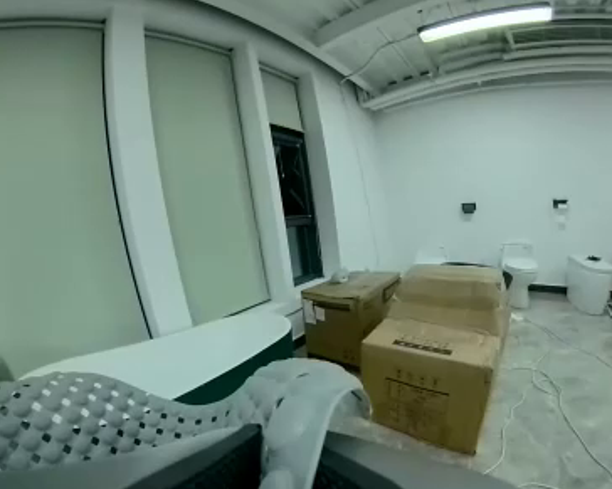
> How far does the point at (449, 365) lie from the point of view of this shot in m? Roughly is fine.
That's 0.8 m.
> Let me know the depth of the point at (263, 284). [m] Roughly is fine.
1.9 m or so.
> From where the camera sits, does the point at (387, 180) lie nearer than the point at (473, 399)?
no
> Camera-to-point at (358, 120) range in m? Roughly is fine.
Its depth is about 3.0 m.
